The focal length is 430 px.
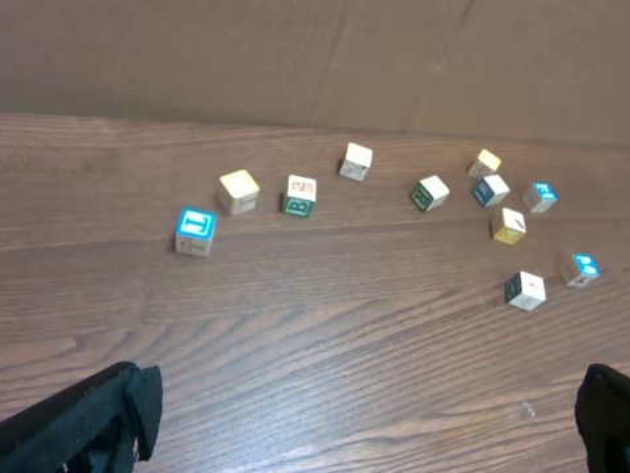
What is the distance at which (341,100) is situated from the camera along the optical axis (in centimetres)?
54.7

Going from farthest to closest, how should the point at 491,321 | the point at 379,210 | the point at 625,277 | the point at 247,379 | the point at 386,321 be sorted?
the point at 625,277 → the point at 379,210 → the point at 491,321 → the point at 386,321 → the point at 247,379

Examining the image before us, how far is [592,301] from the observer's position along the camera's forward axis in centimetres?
51.5

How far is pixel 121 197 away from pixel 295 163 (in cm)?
19.5

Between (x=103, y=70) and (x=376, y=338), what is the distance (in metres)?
0.392

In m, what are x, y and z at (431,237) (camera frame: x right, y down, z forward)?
(0.142, 0.001, 0.508)

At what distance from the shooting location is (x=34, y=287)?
361mm

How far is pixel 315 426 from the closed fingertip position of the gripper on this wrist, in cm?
28.3

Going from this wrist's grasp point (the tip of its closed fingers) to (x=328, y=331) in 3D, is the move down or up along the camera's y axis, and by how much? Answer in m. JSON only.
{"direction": "down", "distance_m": 0.056}

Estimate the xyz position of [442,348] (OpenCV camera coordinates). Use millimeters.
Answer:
(130, 113, 421)

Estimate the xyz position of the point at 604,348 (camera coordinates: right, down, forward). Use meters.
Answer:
(0.344, 0.133, 0.476)

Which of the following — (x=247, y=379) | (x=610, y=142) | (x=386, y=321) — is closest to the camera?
(x=247, y=379)

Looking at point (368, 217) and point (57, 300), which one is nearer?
point (57, 300)

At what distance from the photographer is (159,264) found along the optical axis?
1.312 ft

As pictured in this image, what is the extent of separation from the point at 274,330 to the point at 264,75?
0.291m

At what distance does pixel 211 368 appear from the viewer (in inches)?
14.05

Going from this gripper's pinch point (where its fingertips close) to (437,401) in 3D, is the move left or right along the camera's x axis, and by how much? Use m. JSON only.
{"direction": "right", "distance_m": 0.108}

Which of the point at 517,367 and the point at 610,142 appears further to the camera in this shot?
the point at 610,142

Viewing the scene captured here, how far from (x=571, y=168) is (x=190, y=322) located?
651 mm

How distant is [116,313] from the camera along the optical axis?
0.364 metres

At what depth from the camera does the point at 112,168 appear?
44.8 centimetres

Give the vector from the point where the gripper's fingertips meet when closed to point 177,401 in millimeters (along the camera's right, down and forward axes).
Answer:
(-112, 93, 242)

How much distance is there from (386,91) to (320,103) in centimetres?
8.7

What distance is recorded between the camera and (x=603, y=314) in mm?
506

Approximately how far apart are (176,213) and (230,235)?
0.187 feet

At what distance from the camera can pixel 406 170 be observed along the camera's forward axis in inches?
22.37

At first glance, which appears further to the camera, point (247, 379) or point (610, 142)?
point (610, 142)
